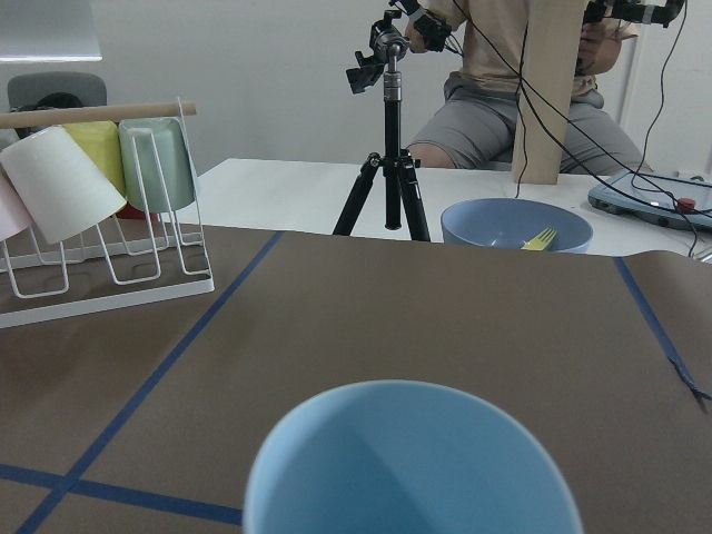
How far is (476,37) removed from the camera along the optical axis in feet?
4.955

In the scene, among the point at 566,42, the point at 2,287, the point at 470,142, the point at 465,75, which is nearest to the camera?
the point at 2,287

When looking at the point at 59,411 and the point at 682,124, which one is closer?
the point at 59,411

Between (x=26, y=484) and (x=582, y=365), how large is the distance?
0.397 m

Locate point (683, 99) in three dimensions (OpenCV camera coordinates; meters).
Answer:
(1.397, -0.729, 2.200)

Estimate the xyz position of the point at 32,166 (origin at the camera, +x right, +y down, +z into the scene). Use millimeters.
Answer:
(-266, -85, 423)

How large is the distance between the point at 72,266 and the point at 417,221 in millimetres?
404

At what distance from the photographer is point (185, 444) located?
1.119 ft

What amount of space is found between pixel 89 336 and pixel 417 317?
29.1 centimetres

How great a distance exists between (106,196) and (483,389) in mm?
356

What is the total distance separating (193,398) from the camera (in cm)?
38.0

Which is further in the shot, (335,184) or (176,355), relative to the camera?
(335,184)

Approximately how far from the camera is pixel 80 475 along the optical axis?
0.318 m

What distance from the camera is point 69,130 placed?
46.0 centimetres

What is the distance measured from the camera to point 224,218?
978 mm

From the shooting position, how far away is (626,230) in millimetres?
907

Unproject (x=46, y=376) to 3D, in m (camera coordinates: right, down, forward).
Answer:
(-0.243, 0.083, 0.404)

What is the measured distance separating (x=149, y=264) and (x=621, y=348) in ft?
1.563

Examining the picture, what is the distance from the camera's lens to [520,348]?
433 mm

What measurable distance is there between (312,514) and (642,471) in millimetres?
237

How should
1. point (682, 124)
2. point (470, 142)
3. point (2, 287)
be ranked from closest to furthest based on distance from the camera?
1. point (2, 287)
2. point (470, 142)
3. point (682, 124)

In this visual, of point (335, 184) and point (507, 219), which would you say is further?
point (335, 184)

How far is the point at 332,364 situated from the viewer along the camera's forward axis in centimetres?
41.6
